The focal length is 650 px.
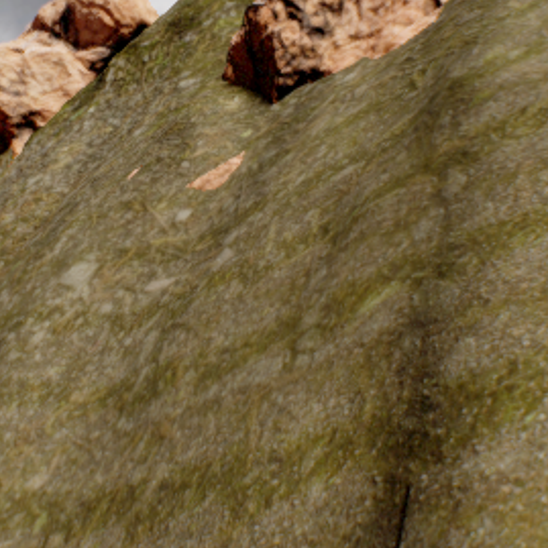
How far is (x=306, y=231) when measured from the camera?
17.0m

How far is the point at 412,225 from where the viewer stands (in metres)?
13.1

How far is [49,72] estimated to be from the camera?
193 feet

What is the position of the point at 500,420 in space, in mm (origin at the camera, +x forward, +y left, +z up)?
(8236, -2437, -1518)

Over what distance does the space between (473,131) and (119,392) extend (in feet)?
36.2

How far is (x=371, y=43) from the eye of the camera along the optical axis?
26816 mm

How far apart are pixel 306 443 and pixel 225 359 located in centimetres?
448

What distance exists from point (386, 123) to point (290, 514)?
482 inches

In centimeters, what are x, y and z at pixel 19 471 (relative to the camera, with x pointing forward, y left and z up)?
(1759, 675, -503)

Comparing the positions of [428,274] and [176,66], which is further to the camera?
[176,66]

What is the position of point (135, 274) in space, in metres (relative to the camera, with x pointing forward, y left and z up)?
(23.71, 5.12, 0.09)

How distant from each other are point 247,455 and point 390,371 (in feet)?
9.80

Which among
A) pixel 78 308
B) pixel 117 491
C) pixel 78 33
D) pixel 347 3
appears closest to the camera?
pixel 117 491

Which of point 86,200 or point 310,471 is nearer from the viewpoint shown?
point 310,471

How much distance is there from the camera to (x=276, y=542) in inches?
387

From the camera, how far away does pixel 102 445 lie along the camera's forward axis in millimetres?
16348

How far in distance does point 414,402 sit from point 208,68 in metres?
35.5

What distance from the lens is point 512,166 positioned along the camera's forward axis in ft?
40.0

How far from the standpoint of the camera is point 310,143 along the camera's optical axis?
72.8 ft

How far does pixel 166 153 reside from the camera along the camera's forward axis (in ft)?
103

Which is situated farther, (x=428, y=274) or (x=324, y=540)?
(x=428, y=274)

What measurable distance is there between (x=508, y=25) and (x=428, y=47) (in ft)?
13.2

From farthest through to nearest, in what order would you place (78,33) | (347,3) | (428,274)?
(78,33) → (347,3) → (428,274)
